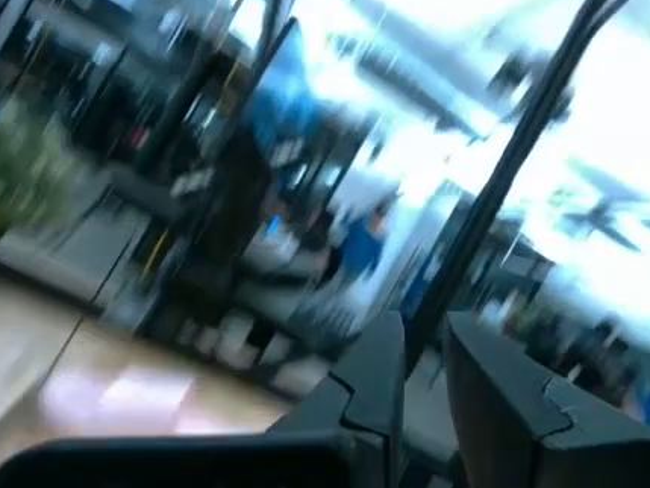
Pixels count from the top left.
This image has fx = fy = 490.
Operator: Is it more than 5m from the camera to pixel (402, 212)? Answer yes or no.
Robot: No.
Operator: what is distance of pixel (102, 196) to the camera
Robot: Roughly 1.30m.
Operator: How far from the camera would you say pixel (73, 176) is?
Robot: Roughly 0.69m.
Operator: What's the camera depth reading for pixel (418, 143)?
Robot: Roughly 2.90m.
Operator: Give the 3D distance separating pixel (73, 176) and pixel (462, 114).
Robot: Roughly 2.34m.
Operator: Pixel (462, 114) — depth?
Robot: Roughly 2.66m.
